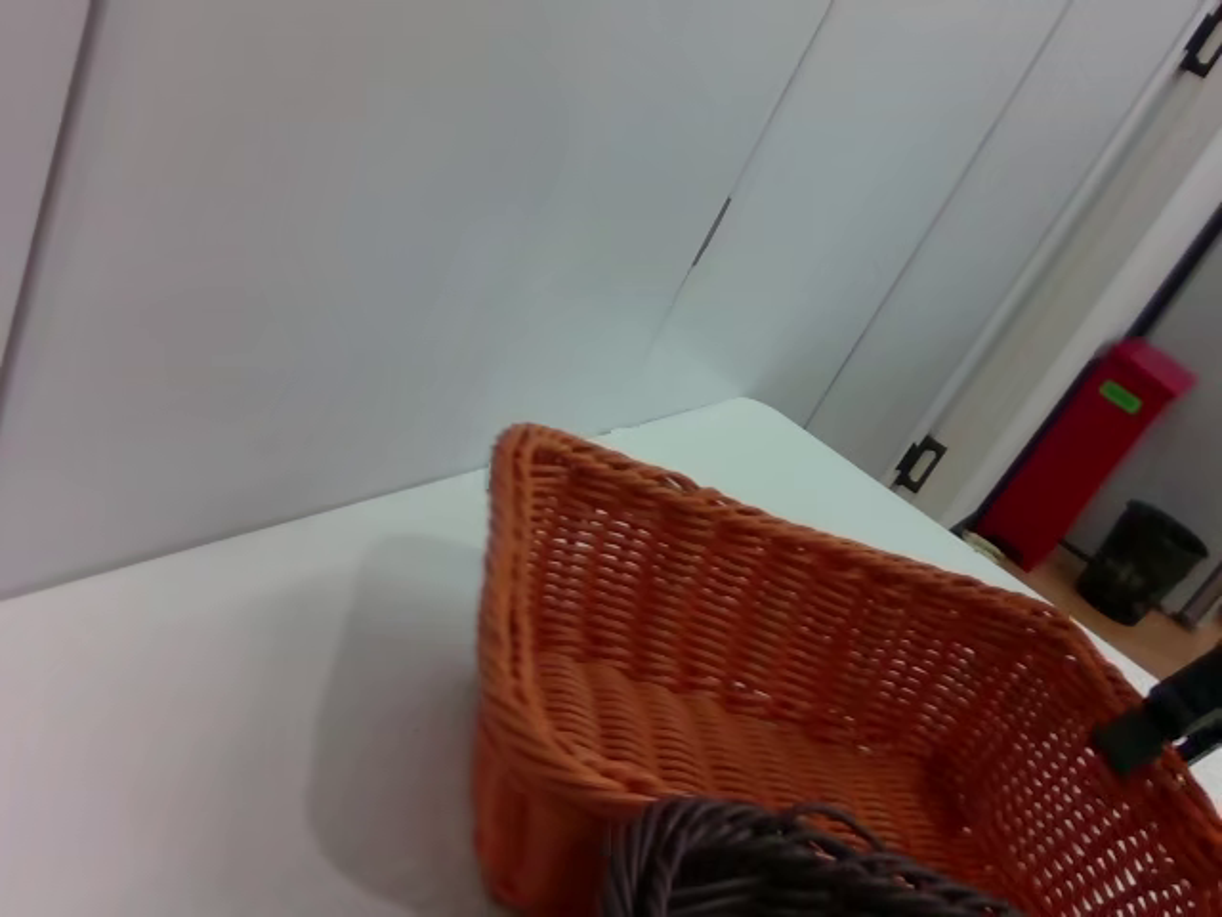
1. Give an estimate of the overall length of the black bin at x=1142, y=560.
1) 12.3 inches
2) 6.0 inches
1
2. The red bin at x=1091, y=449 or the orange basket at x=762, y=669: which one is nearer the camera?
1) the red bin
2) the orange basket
2
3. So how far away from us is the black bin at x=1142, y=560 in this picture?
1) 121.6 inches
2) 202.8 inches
1
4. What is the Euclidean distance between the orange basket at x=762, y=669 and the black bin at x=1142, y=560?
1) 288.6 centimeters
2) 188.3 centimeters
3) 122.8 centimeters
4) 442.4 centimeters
1
